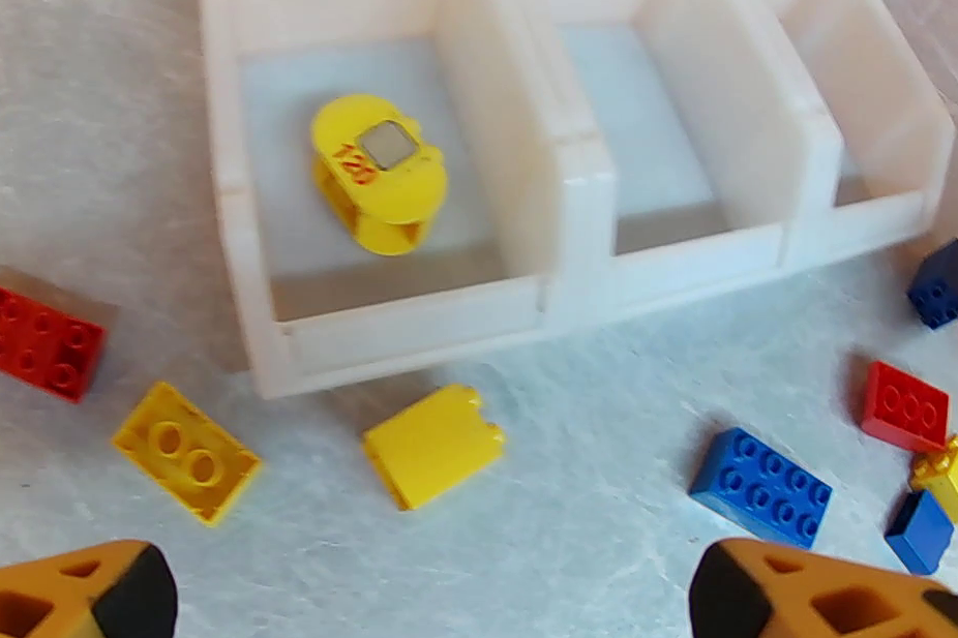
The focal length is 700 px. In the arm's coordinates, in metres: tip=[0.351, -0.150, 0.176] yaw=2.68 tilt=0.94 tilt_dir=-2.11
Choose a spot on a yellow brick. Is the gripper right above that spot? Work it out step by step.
Yellow brick: pixel (433, 447)
Where the gripper would land: (331, 550)
Gap right in the image ~ 0.034 m
Gap up in the image ~ 0.037 m
Image right, in the arm's axes = (cos(yaw), sin(yaw)) = (cos(2.68), sin(2.68)) = (-0.895, 0.445)
Image up, in the arm's axes = (-sin(yaw), cos(yaw)) = (-0.445, -0.895)
Move = gap right * image right + gap up * image up = 0.034 * (-0.895, 0.445) + 0.037 * (-0.445, -0.895) = (-0.047, -0.018) m
Target = tip + move = (0.351, -0.150) + (-0.047, -0.018) = (0.304, -0.168) m
Length of the move = sqrt((-0.047)**2 + (-0.018)**2) = 0.050 m
Lined up (within 0.02 m)? 0.050 >= 0.02, so no
